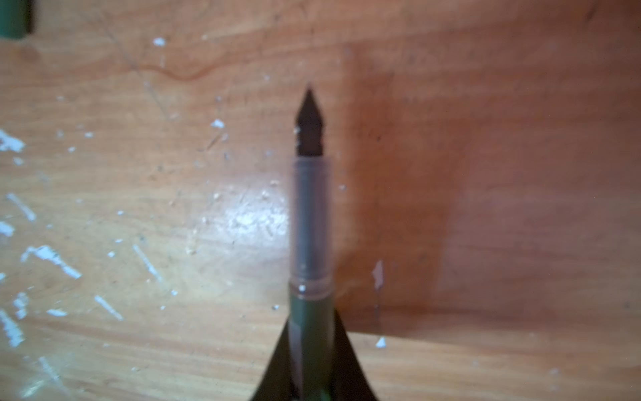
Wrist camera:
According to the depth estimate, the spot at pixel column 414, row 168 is 0.068 m from the camera.
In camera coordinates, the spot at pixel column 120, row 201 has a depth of 0.096 m.
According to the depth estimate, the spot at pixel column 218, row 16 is 0.063 m from the camera.
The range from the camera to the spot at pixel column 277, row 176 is 0.078 m.
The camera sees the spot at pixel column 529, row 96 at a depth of 0.056 m.
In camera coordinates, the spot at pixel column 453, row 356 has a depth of 0.092 m.
